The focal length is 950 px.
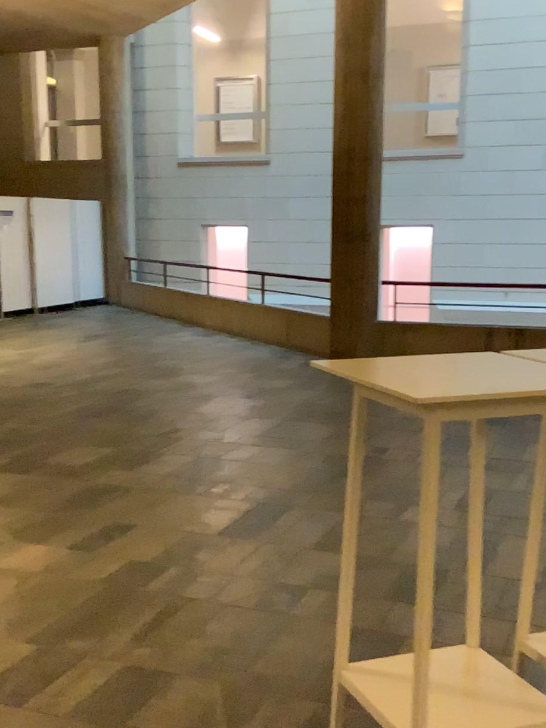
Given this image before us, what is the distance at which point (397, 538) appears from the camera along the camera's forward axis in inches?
180

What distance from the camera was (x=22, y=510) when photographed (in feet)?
16.2

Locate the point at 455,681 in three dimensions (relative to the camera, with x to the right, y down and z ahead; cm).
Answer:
(51, 88, 260)

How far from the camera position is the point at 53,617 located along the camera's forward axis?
3708mm

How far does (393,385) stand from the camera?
2.34 meters

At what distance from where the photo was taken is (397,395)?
91.0 inches

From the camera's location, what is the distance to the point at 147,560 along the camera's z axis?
433 centimetres

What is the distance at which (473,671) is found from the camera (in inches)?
105

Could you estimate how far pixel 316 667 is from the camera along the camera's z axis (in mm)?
3346

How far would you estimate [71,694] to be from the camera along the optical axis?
10.2ft
